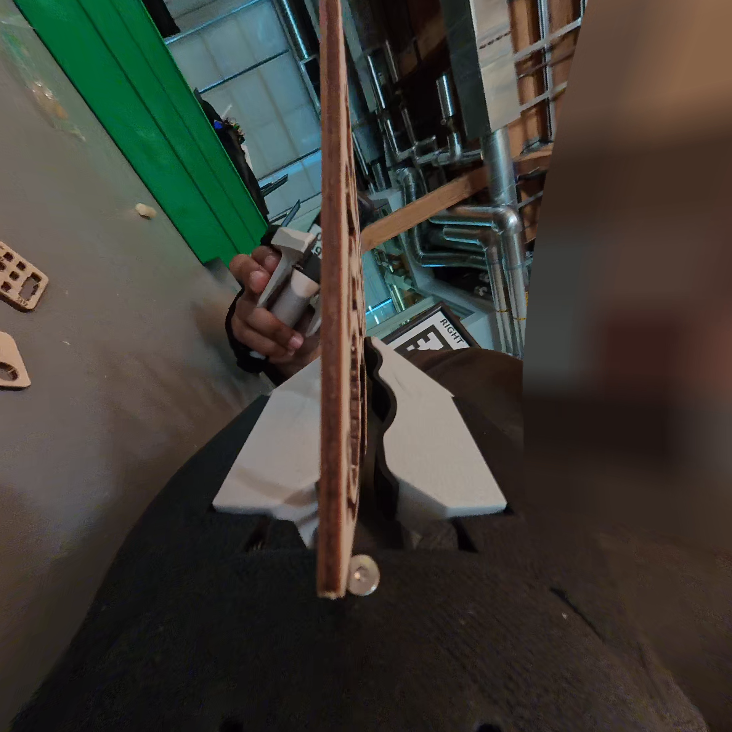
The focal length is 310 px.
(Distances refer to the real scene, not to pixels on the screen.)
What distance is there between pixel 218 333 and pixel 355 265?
0.29 meters

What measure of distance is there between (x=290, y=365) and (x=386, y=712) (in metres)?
0.30

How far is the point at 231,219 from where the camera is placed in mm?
394

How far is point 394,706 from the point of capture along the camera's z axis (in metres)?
0.04

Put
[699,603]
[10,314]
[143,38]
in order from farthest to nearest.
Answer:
1. [143,38]
2. [699,603]
3. [10,314]

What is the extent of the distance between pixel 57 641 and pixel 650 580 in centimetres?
26.4

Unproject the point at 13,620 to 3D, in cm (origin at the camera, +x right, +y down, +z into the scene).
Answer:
(-8.5, 6.1, 7.4)

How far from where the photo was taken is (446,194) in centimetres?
284.5

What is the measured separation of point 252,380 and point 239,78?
22.570 ft

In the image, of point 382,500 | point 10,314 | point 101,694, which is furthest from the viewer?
point 10,314

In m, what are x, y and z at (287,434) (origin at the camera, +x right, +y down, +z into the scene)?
(-0.021, 0.018, 0.081)

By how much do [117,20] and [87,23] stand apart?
0.090 feet

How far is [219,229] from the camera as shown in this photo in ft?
1.30

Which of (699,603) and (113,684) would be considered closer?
(113,684)

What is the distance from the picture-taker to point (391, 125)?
393.3 cm

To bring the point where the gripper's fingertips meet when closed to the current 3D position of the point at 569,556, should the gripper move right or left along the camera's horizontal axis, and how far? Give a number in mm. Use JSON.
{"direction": "right", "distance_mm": 37}

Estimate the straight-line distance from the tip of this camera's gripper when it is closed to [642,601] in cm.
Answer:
20.9

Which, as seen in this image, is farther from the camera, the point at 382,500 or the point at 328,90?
the point at 382,500

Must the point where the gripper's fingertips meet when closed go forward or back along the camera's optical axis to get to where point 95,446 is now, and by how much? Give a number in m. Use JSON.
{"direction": "back", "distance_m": 0.033}

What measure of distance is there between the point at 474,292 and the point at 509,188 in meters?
1.29

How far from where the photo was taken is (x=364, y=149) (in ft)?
15.46

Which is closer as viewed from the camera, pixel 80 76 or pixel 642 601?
pixel 642 601

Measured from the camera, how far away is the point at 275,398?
0.09 metres

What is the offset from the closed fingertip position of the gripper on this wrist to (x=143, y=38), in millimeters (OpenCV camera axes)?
(-222, -312, 153)

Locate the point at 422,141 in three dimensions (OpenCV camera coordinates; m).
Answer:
(0.670, -2.640, 3.608)

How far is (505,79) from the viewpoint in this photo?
2.12 m

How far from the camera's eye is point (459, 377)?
0.34 m
